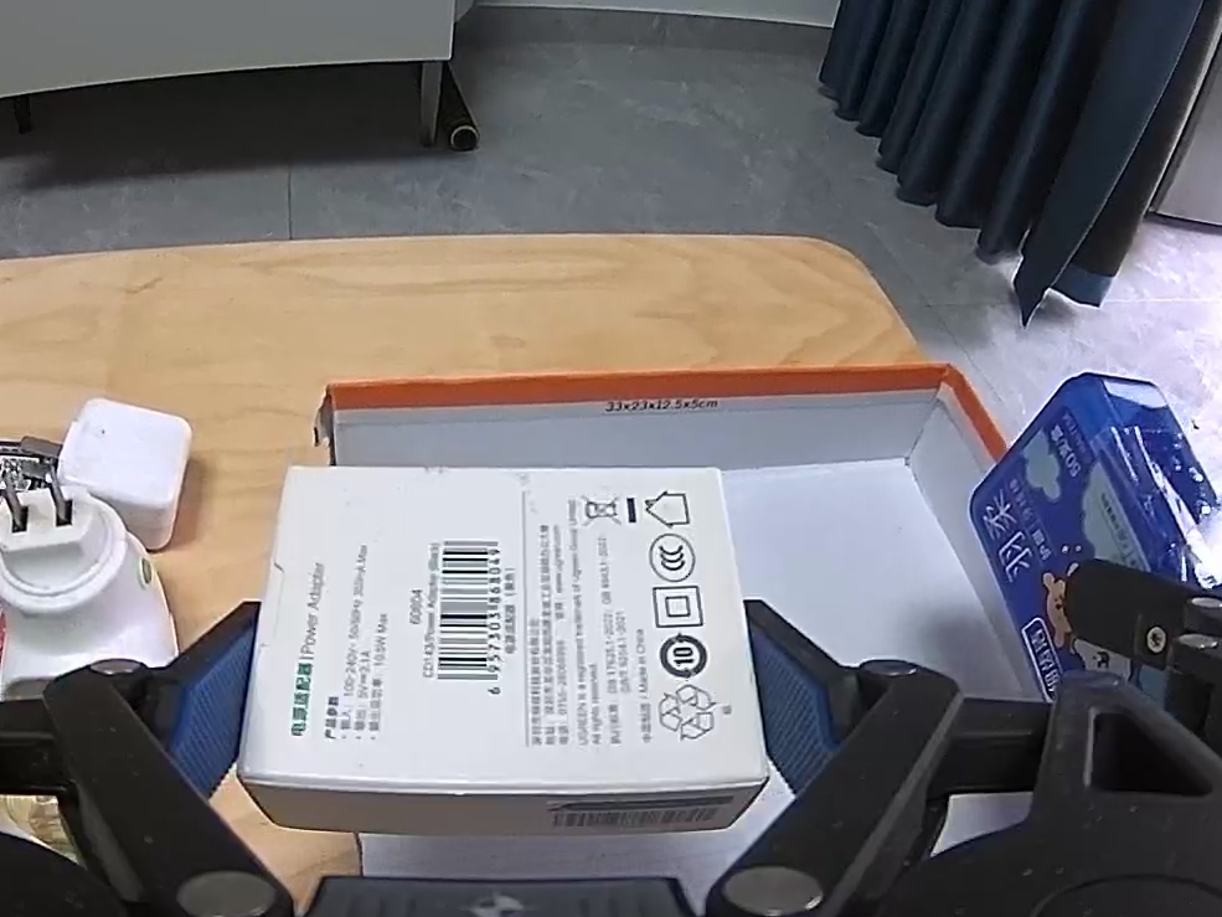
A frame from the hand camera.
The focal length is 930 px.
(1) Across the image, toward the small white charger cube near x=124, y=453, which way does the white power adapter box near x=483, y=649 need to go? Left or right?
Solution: left
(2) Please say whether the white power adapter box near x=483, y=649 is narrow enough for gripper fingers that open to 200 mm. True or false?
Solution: true
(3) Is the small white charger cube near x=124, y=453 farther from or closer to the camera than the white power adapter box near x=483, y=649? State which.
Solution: farther
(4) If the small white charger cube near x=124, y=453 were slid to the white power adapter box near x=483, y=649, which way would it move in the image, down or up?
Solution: down
